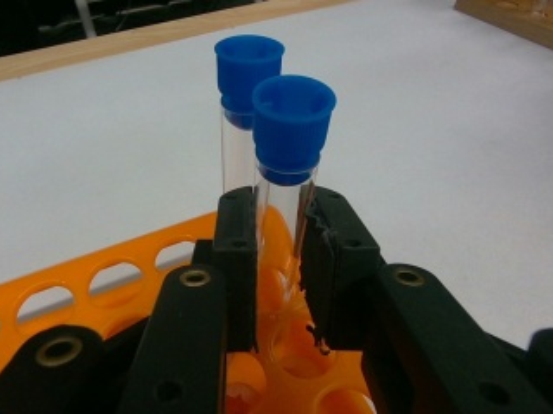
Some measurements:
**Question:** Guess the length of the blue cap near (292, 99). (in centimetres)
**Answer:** Approximately 1.9 centimetres.

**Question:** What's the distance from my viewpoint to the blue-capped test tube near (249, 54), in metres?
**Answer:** Looks like 0.078 metres.

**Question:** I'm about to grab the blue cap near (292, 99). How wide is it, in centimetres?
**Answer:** Approximately 1.2 centimetres.

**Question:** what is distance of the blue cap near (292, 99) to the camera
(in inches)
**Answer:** 2.6 inches.

